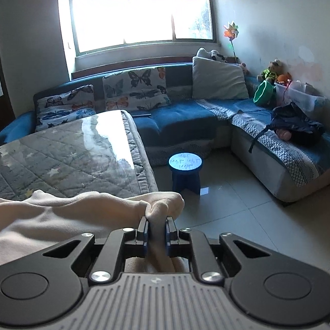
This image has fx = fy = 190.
Of the blue corner sofa at (181, 114) and the cream garment at (55, 216), the one with the larger depth is the blue corner sofa.
Of the spot at (258, 67) and the small blue stool at (186, 172), the shallower in depth is the small blue stool at (186, 172).
Between the spot at (188, 166) and the spot at (79, 58), the distance is two hundred twenty-one centimetres.
By my estimate, the dark bag at (296, 125) is ninety-seven centimetres from the camera.
